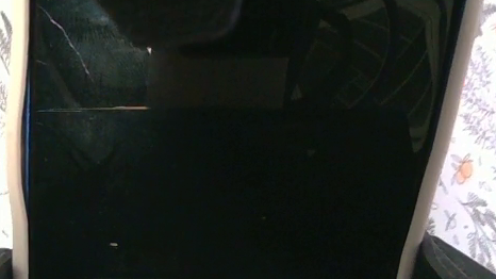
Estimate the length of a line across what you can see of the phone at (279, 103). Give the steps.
Real span ≈ 7.7 cm
Edges: (10, 103), (457, 103)
Span in the image = 457 - 10 = 447 px
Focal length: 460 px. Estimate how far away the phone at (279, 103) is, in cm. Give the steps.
Distance from the camera = focal length × real span / span in the image = 460 × 7.7 / 447 = 7.9 cm
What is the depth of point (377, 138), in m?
0.081
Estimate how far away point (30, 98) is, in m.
0.078
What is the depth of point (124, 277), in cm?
8.6
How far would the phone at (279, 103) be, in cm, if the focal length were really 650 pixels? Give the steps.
Distance from the camera = focal length × real span / span in the image = 650 × 7.7 / 447 = 11.2 cm
